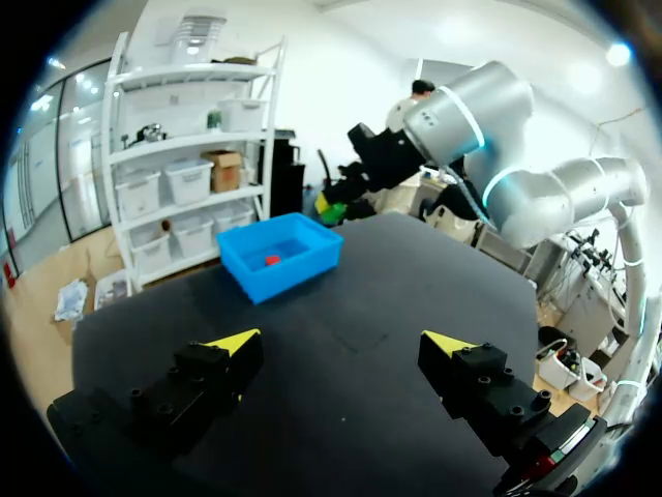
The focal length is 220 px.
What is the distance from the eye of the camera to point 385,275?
510 millimetres

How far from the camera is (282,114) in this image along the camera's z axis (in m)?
1.736

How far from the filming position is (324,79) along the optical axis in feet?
5.945

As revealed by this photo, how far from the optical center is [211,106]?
3.980 ft

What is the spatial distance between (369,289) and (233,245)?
0.316m

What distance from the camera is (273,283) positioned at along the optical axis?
37.7 centimetres

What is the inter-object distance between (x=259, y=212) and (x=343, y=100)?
1.689 metres

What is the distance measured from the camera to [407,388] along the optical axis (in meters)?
0.267

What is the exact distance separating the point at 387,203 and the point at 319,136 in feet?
3.745

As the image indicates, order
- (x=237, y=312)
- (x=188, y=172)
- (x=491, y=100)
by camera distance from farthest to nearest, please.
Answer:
(x=188, y=172) → (x=237, y=312) → (x=491, y=100)

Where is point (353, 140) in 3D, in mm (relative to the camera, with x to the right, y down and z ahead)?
(19, -167, 291)

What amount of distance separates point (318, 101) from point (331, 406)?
97.94 inches

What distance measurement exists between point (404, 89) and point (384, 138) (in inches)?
143.77

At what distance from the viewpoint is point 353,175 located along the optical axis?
29.3cm

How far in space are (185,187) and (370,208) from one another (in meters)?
1.379

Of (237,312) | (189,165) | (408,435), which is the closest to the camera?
(408,435)

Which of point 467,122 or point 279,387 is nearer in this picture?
point 467,122

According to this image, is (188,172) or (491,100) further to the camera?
(188,172)

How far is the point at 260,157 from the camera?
170.7cm

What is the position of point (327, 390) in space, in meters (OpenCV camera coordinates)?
(-0.018, 0.185, 0.253)

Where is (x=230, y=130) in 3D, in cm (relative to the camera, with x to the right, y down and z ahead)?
(-70.2, -77.9, 110.2)

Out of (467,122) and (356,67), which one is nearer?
(467,122)

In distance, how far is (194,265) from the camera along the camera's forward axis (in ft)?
4.472
